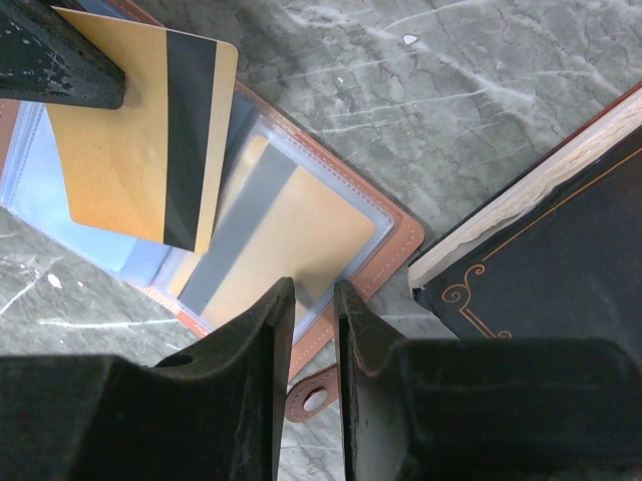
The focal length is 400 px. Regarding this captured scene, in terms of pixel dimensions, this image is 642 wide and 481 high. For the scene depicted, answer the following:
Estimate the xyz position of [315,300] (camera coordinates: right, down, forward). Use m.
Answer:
(-0.005, 0.025, 0.160)

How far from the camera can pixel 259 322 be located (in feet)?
0.323

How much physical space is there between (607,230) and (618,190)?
0.012m

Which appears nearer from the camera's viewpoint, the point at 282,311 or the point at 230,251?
the point at 282,311

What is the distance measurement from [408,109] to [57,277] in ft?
0.597

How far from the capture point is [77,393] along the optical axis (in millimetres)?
31

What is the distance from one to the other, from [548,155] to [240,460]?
118 millimetres

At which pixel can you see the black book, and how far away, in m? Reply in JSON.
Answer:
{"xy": [562, 230], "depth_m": 0.113}

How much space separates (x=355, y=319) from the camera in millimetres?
100

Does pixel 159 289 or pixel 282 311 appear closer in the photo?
pixel 282 311

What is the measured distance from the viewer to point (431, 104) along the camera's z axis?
126 mm

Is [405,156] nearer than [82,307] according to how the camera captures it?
Yes

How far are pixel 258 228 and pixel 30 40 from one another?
85mm

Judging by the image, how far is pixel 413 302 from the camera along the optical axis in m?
0.153

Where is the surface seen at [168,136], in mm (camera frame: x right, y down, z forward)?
(-52, -33, 128)

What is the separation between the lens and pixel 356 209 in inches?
5.41

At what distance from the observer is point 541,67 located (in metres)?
0.115

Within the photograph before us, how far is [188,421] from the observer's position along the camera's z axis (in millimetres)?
47
